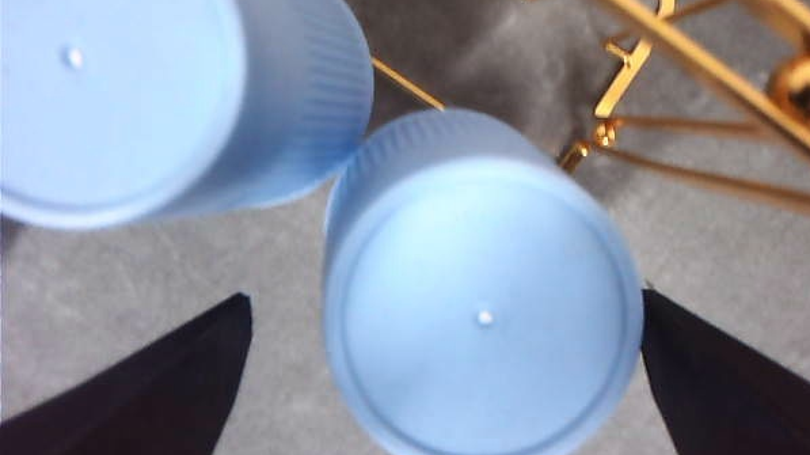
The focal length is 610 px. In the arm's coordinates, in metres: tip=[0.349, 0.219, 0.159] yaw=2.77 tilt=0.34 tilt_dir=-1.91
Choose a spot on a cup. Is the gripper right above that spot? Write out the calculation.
Cup: at (483, 299)
Spot straight below the gripper: (449, 312)
Error right in the image ≈ 0.006 m
Error up in the image ≈ 0.008 m
Image right, in the arm's axes = (cos(yaw), sin(yaw)) = (cos(2.77), sin(2.77)) = (-0.932, 0.363)
Image up, in the arm's axes = (-sin(yaw), cos(yaw)) = (-0.363, -0.932)
Move = error right × image right + error up × image up = 0.006 × (-0.932, 0.363) + 0.008 × (-0.363, -0.932) = (-0.008, -0.005) m
Goal = tip + move = (0.349, 0.219) + (-0.008, -0.005) = (0.341, 0.214) m
Distance to move = √((-0.008)² + (-0.005)²) = 0.009 m
Lined up (within 0.02 m)? 0.009 < 0.02, so yes
